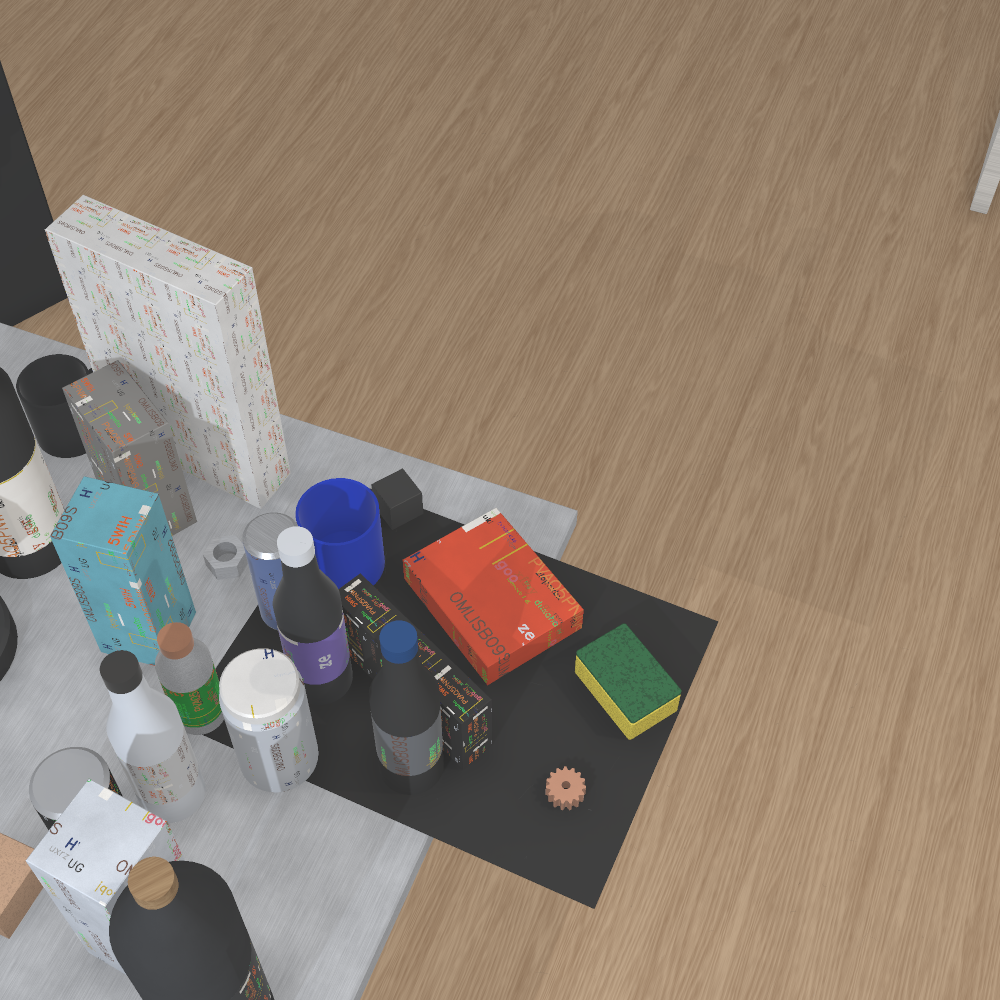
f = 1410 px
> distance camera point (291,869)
roughly 1.25 metres
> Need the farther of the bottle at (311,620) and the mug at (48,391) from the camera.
the mug
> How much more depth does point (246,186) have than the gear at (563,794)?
roughly 1.47 metres
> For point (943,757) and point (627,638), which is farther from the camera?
point (943,757)
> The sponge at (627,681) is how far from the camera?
roughly 1.32 metres
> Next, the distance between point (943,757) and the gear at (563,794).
roughly 0.96 metres
